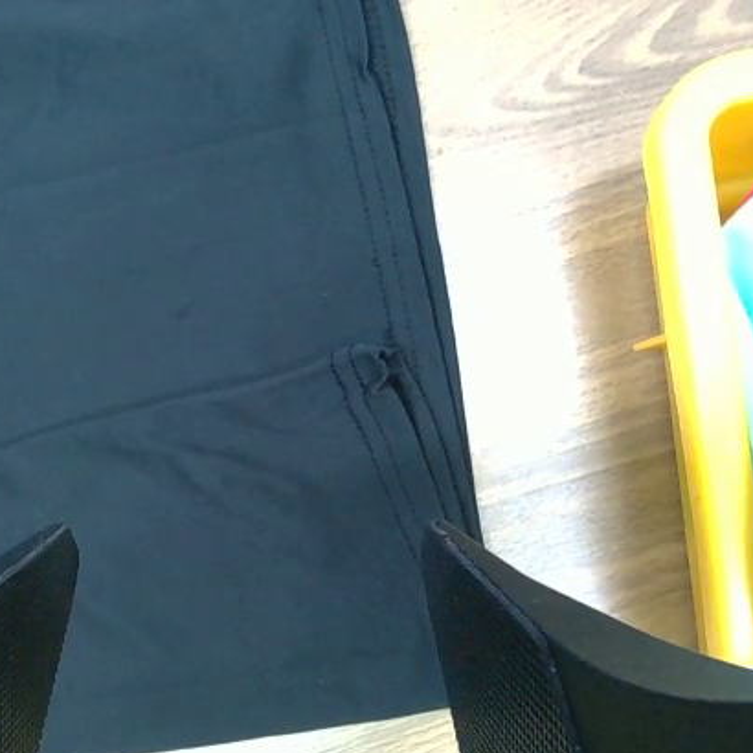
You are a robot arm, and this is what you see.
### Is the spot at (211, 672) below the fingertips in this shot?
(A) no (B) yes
B

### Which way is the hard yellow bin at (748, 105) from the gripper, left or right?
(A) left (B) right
B

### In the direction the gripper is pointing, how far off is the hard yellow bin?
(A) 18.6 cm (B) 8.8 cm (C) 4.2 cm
B

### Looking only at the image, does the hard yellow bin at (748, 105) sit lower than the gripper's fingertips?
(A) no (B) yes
A

